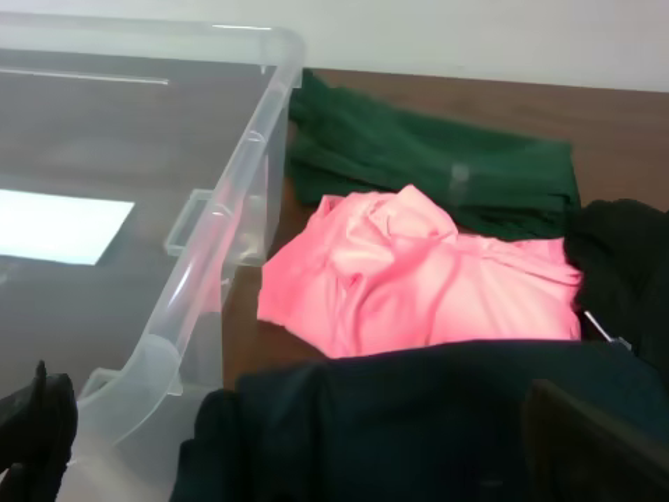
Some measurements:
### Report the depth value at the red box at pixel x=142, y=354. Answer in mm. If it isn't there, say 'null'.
null

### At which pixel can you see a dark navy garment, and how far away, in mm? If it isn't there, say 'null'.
x=442, y=420, 192 millimeters

